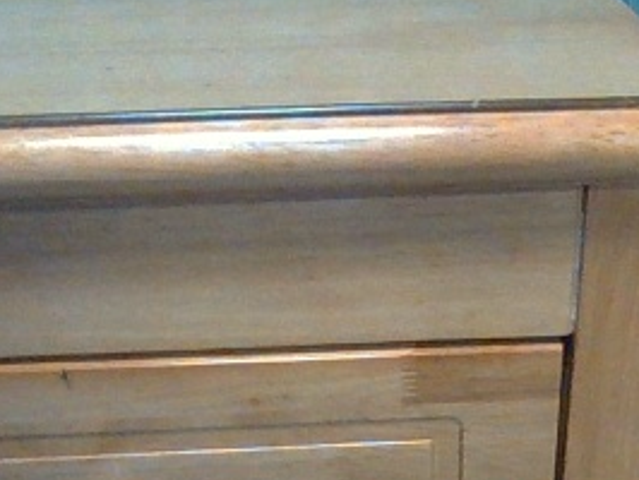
What's the camera depth reading for the point at (272, 265)?
34.0 cm.
Distance of the point at (90, 231) from the lens?
33.6 cm.
Looking at this photo, is the point at (457, 418) or the point at (308, 118) farther from where the picture was taken?
The point at (457, 418).
From where this photo was taken, how far away is the point at (94, 404)?
36.9 cm.
Where along the depth axis is the point at (306, 325), counting from the camera?
35.2 cm.
70 cm — is the point at (375, 198) closer than that to the camera? (yes/no)
Yes.
